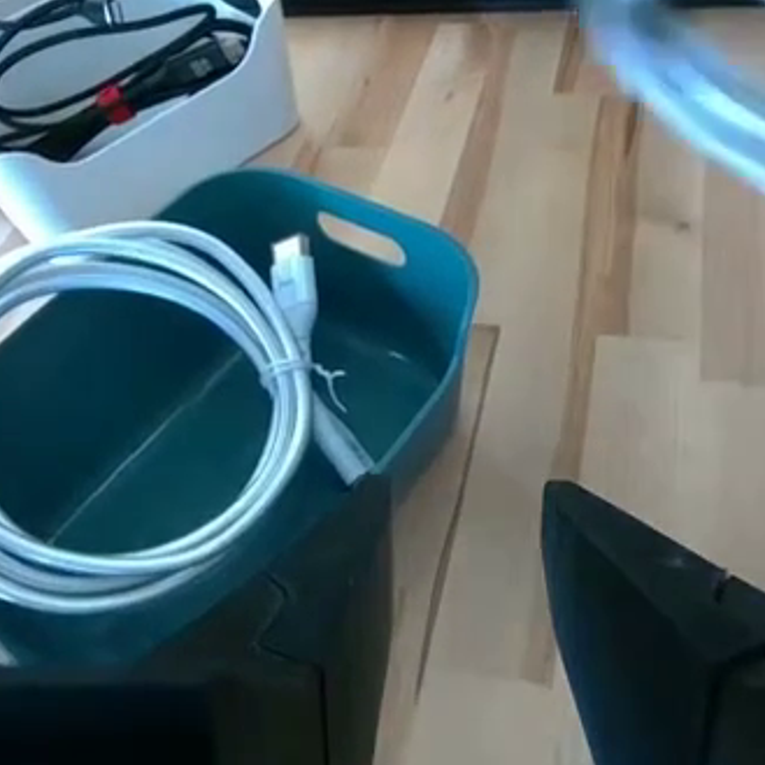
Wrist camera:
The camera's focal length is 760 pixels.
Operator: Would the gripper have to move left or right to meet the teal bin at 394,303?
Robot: left
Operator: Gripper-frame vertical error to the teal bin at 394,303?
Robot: 2.5 cm down
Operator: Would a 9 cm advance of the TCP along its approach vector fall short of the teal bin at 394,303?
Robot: yes
